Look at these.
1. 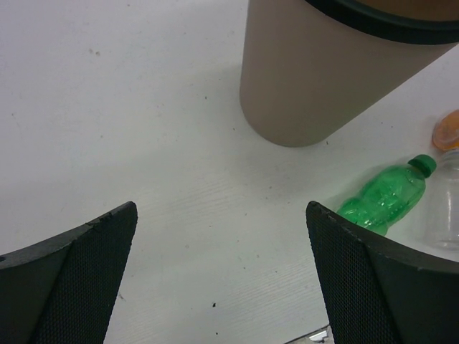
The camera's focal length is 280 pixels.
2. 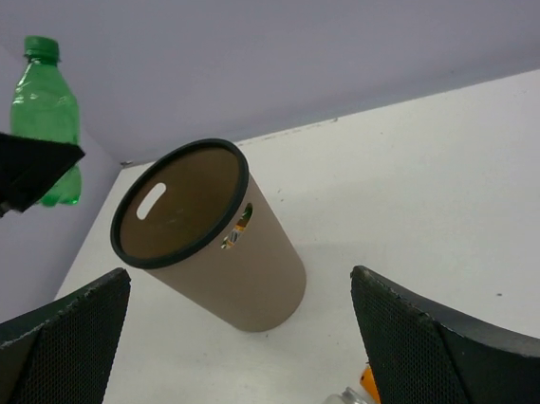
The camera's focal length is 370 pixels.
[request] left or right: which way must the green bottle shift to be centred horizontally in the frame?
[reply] right
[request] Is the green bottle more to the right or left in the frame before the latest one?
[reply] right
